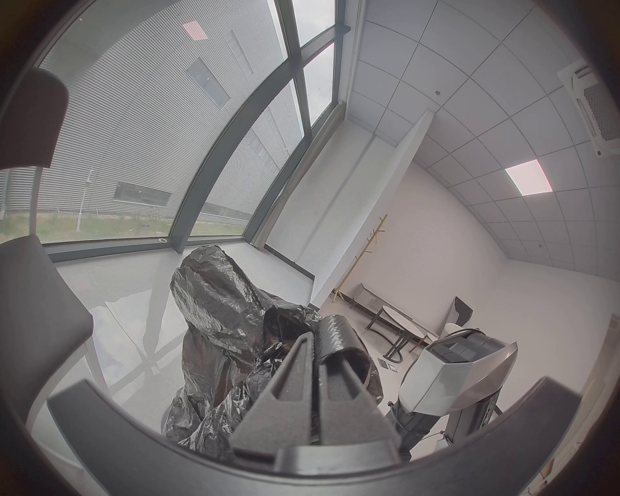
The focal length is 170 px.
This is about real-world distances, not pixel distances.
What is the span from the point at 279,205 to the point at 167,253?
182.3 cm

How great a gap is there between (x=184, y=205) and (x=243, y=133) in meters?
0.755

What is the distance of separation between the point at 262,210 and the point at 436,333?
4.042 metres

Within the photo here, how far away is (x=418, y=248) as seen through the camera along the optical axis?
2629 mm

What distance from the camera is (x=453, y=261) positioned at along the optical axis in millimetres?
2605

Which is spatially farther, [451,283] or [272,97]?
[451,283]

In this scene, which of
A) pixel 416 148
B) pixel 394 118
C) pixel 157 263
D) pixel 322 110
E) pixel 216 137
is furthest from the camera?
pixel 322 110

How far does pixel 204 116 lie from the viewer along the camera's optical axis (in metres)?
0.847

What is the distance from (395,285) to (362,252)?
88.2 cm

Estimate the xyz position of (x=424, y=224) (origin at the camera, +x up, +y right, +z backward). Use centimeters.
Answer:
(43.9, 205.8, -260.7)

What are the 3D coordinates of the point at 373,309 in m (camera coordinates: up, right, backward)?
(-1.050, 1.123, -2.697)

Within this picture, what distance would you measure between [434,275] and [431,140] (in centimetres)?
231.1

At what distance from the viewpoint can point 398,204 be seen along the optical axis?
2.606 meters

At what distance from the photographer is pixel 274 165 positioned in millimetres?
2223

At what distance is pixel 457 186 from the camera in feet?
7.686

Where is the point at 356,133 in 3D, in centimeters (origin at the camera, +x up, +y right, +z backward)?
(214.0, 87.7, -265.5)

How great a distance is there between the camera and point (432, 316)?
2.656 meters

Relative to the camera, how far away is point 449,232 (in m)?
2.592

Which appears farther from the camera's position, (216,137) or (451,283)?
(451,283)

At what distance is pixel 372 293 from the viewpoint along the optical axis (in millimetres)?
2668

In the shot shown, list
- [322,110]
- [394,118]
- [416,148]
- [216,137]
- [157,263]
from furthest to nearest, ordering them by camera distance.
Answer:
[322,110]
[394,118]
[416,148]
[216,137]
[157,263]

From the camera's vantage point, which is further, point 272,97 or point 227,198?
point 227,198

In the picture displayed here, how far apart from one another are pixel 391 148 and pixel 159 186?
3.417 m
